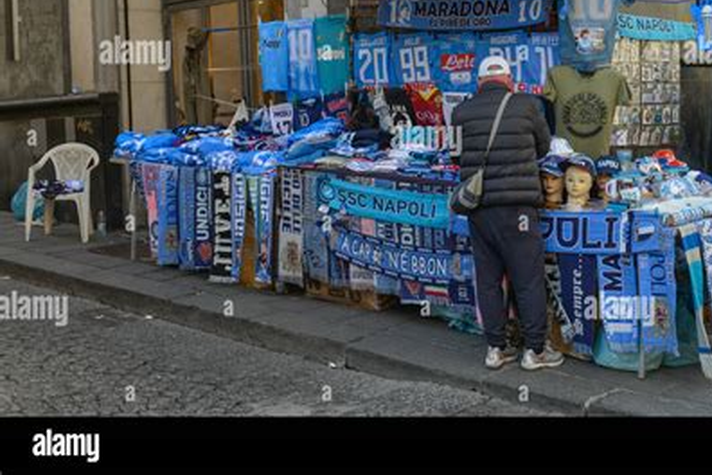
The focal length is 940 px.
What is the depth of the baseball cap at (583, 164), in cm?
574.2
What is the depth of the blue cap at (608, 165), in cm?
594.5
